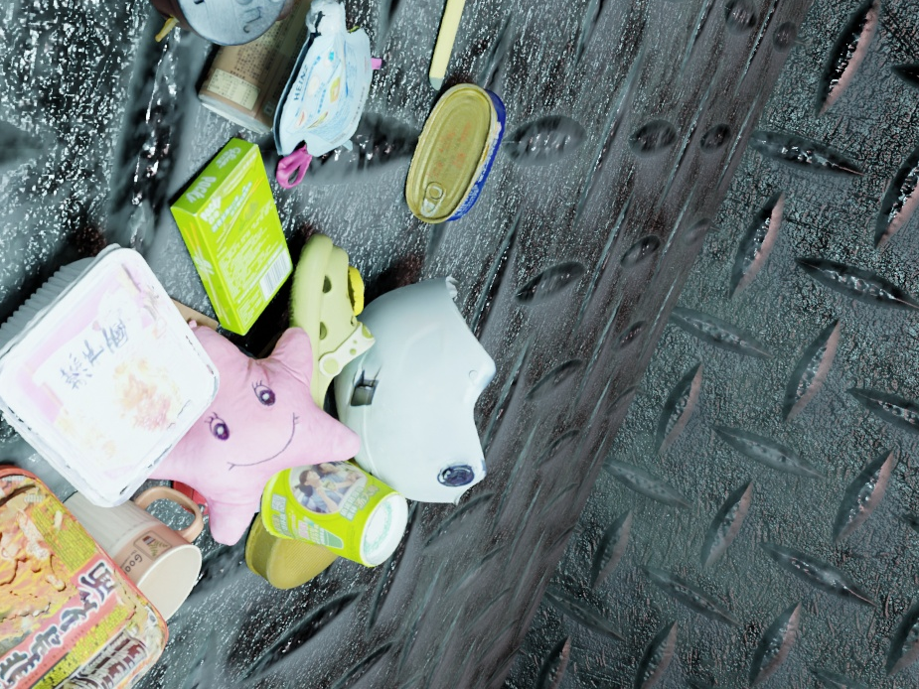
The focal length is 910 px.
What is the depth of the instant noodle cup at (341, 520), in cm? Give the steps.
Opposite edges: (266, 485), (405, 529)
Real span ≈ 15.1 cm
Span in the image = √((405 - 266)² + (529 - 485)²) = 146 px
Depth = focal length × real span / span in the image = 910 × 15.1 / 146 = 94.1 cm
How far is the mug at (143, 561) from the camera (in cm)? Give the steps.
Opposite edges: (74, 493), (177, 609)
Real span ≈ 13.0 cm
Span in the image = √((177 - 74)² + (609 - 493)²) = 155 px
Depth = focal length × real span / span in the image = 910 × 13.0 / 155 = 76.3 cm
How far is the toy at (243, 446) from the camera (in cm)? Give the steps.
Opposite edges: (220, 334), (222, 544)
Real span ≈ 17.6 cm
Span in the image = √((222 - 220)² + (544 - 334)²) = 210 px
Depth = focal length × real span / span in the image = 910 × 17.6 / 210 = 76.3 cm
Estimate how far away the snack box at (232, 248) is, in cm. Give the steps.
Opposite edges: (232, 138), (243, 334)
Real span ≈ 16.3 cm
Span in the image = √((243 - 232)² + (334 - 138)²) = 196 px
Depth = focal length × real span / span in the image = 910 × 16.3 / 196 = 75.7 cm
